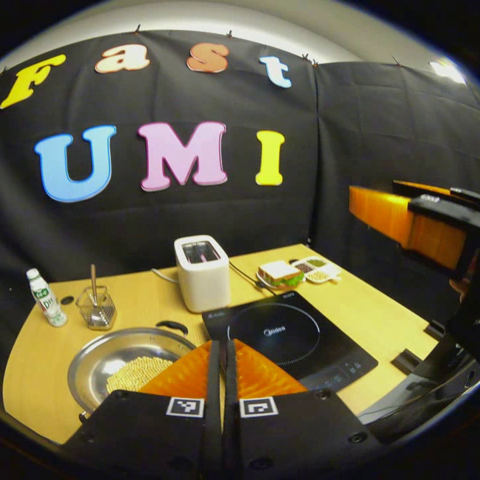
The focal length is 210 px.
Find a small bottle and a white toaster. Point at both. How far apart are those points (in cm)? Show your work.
Small bottle: at (46, 299), depth: about 41.7 cm
White toaster: at (200, 255), depth: about 57.7 cm
Offset across the image: about 44.2 cm
Depth offset = 57.7 - 41.7 = 16.0 cm
Straight-line distance = sqrt(offset across the image^2 + depth offset^2) = sqrt(44.2^2 + 16.0^2) = 47.0 cm
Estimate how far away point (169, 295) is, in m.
0.644
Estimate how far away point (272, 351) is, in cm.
34.0
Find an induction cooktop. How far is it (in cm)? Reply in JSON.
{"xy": [277, 324], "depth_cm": 41.0}
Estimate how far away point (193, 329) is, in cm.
49.3
